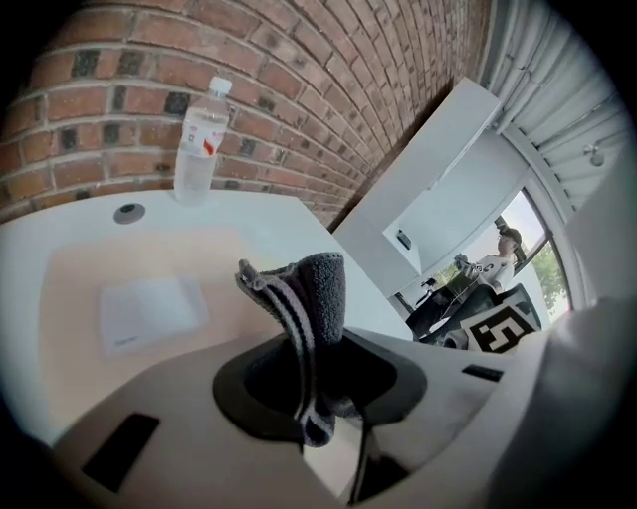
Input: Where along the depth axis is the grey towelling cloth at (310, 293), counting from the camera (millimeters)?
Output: The grey towelling cloth at (310, 293) lies at roughly 84 mm from the camera.
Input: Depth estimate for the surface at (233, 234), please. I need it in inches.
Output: Measured from the camera, the surface at (233, 234) is 10.4 in away.
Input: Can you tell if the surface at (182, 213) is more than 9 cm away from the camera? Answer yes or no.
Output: yes
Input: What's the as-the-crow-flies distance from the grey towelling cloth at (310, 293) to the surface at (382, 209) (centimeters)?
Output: distance from the grey towelling cloth at (310, 293) to the surface at (382, 209) is roughly 92.4 cm
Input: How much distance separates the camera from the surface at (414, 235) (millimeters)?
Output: Looking through the camera, the surface at (414, 235) is about 1729 mm away.
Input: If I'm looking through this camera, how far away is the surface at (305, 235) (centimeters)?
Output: Looking through the camera, the surface at (305, 235) is about 39.7 cm away.
